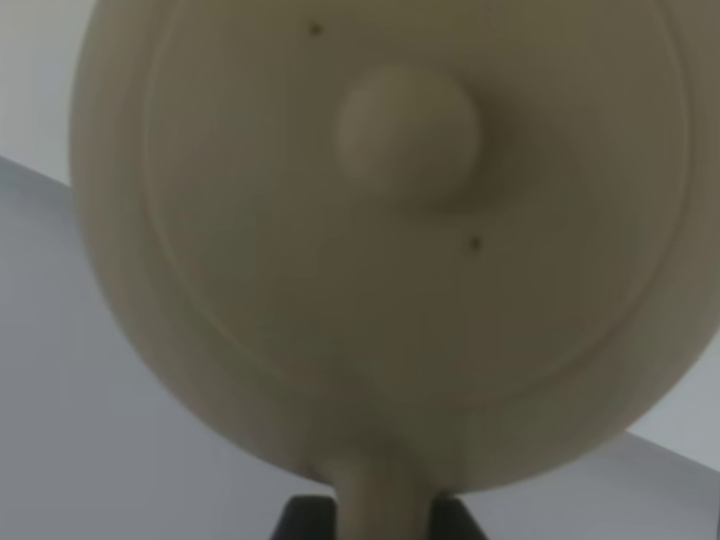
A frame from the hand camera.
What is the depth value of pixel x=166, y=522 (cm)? 42.2 cm.
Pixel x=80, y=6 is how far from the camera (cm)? 36.5 cm.
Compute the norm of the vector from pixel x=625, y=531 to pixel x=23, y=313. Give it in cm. 30.3 cm.
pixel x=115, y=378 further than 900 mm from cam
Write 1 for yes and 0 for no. 0
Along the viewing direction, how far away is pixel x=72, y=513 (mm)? 415 mm.
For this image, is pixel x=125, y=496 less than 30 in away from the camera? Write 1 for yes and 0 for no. 1
